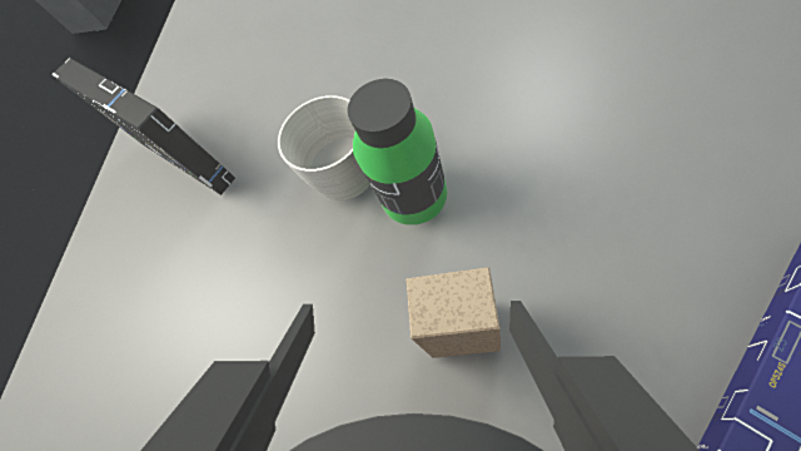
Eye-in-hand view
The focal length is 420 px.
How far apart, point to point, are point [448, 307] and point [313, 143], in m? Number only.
0.163
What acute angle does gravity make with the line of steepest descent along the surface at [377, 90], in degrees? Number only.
90
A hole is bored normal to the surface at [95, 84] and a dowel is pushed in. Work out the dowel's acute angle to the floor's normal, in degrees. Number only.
0
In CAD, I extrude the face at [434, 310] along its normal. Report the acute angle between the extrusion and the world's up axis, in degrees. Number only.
0
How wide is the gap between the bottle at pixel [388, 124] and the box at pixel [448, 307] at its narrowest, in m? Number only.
0.054
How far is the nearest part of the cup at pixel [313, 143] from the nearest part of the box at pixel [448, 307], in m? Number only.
0.086
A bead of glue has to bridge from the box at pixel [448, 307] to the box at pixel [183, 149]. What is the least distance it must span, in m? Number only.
0.173
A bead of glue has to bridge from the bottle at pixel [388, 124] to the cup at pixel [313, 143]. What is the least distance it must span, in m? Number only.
0.005
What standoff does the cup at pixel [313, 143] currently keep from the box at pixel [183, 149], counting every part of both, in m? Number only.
0.057
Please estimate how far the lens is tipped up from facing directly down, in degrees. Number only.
27
